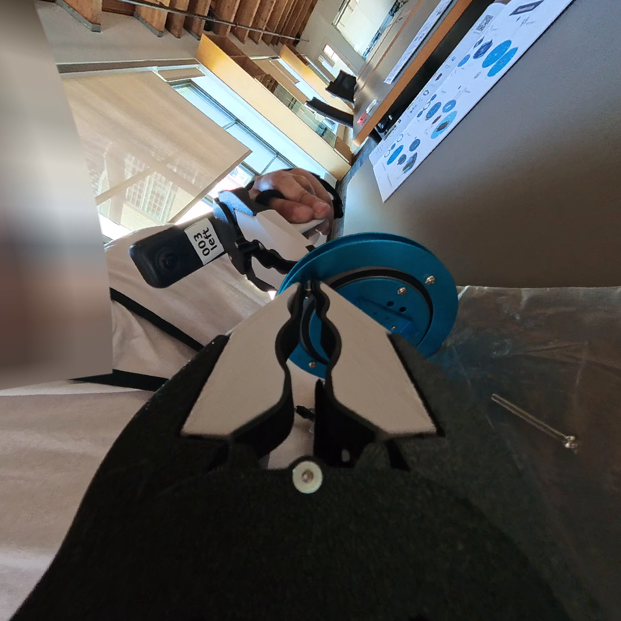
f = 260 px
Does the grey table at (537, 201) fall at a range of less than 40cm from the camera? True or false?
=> true
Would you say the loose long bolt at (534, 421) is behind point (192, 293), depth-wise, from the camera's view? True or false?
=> false
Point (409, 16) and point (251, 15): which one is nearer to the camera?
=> point (409, 16)
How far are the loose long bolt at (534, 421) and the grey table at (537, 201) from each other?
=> 15.4cm
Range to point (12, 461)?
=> 17.1cm
